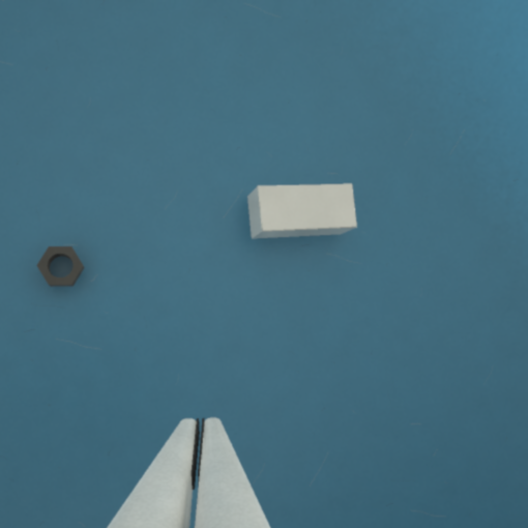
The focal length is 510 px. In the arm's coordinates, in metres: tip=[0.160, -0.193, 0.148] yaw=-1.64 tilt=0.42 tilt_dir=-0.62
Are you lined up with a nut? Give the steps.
Nut: at (51, 257)
Where the gripper would land: (162, 386)
Error right in the image: about -0.055 m
Error up in the image: about 0.068 m
Image right, in the arm's axes = (cos(yaw), sin(yaw)) = (cos(-1.64), sin(-1.64)) = (-0.069, -0.998)
Image up, in the arm's axes = (-sin(yaw), cos(yaw)) = (0.998, -0.069)
Move = error right * image right + error up * image up = -0.055 * (-0.069, -0.998) + 0.068 * (0.998, -0.069) = (0.072, 0.050) m
Goal = tip + move = (0.160, -0.193) + (0.072, 0.050) = (0.232, -0.143) m
Distance to move = sqrt(0.072^2 + 0.050^2) = 0.088 m
Lined up (within 0.02 m)? 0.088 >= 0.02, so no
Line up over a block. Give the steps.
Block: at (301, 210)
Where the gripper would land: (162, 386)
Error right in the image: about 0.075 m
Error up in the image: about 0.091 m
Image right, in the arm's axes = (cos(yaw), sin(yaw)) = (cos(-1.64), sin(-1.64)) = (-0.069, -0.998)
Image up, in the arm's axes = (-sin(yaw), cos(yaw)) = (0.998, -0.069)
Move = error right * image right + error up * image up = 0.075 * (-0.069, -0.998) + 0.091 * (0.998, -0.069) = (0.086, -0.081) m
Goal = tip + move = (0.160, -0.193) + (0.086, -0.081) = (0.246, -0.274) m
Distance to move = sqrt(0.086^2 + (-0.081)^2) = 0.118 m
Lined up before the move (within 0.02 m)? 0.118 >= 0.02, so no
